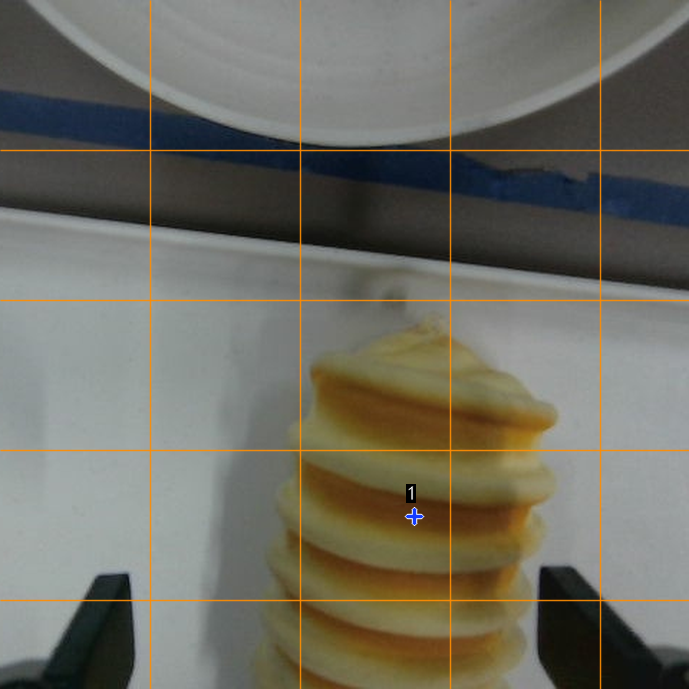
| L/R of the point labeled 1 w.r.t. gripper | right |
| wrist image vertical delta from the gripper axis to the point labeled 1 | up 2 cm |
